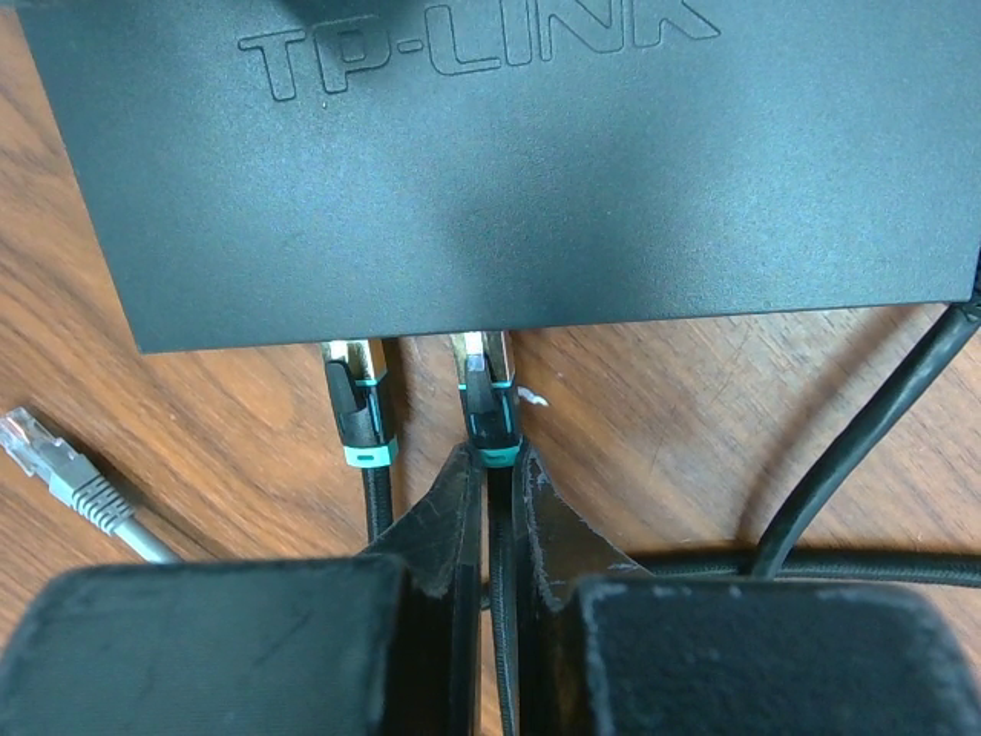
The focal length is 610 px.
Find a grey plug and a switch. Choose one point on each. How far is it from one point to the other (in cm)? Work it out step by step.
Grey plug: at (54, 462), depth: about 16.4 cm
Switch: at (506, 170), depth: about 10.0 cm
Gap across the image: about 13.7 cm
Depth gap = 16.4 - 10.0 = 6.4 cm
Total distance = sqrt(gap across the image^2 + depth gap^2) = sqrt(13.7^2 + 6.4^2) = 15.1 cm
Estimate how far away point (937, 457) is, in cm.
13.5
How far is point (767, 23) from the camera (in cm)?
8.7
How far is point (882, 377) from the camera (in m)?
0.130
